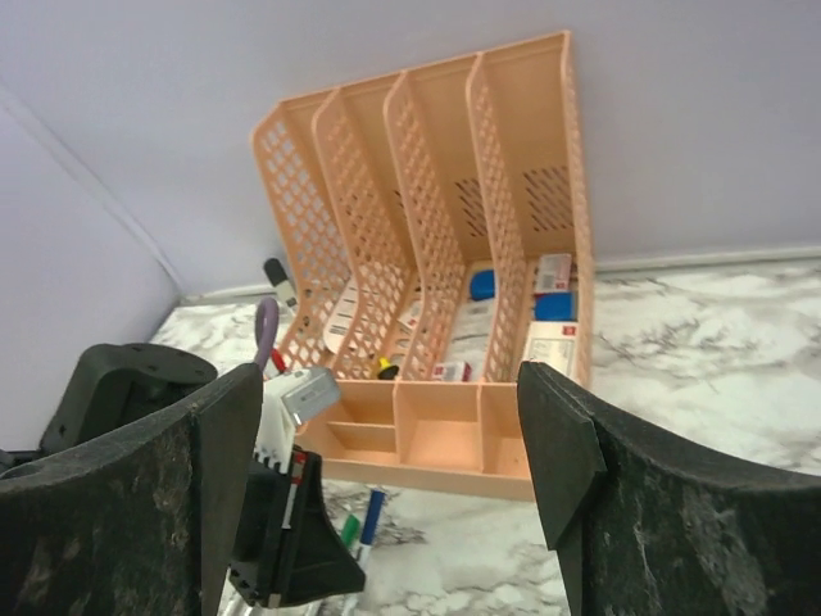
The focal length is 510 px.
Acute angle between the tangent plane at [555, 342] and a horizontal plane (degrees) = 2
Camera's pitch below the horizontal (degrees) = 40
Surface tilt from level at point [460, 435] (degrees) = 3
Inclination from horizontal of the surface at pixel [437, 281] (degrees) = 88
